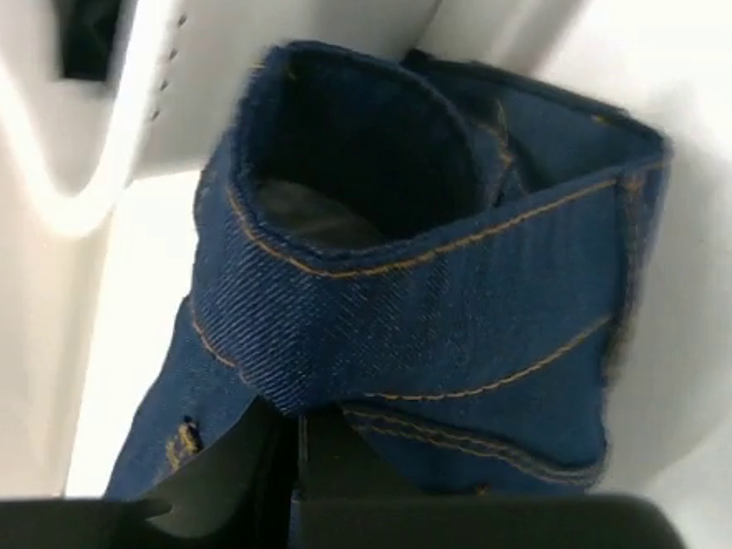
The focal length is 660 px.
Find the depth of the surface at (679, 199). [centimeters] 22.7 cm
Tell me which of the waistband seen at (453, 291) and the surface at (668, 123) is more distant from the lens. The surface at (668, 123)
Compared to the surface at (420, 153), how much farther from the lens is the surface at (117, 5)? [centimeters] 8.8 cm
camera to the surface at (95, 350) longer than camera to the surface at (274, 20)? Yes
depth from camera for the surface at (344, 198)
[centimeters] 17.0 cm
I want to know how far the waistband seen at (453, 291) is from the surface at (274, 20). [centimeters] 12.0 cm
